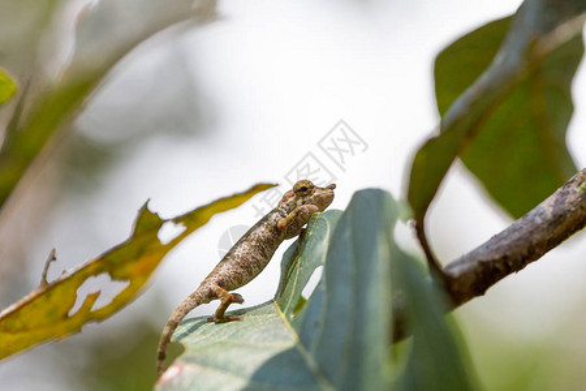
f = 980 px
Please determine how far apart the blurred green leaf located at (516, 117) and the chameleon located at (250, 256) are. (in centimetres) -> 7.3 cm.
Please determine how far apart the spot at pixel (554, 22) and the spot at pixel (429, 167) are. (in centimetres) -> 3.4 cm.
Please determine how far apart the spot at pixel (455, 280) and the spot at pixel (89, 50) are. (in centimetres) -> 8.3 cm.
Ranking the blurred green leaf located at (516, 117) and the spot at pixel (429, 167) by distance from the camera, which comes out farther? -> The blurred green leaf located at (516, 117).
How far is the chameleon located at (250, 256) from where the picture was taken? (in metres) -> 0.245 m.
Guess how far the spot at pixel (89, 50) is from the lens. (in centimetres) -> 18.7 cm.
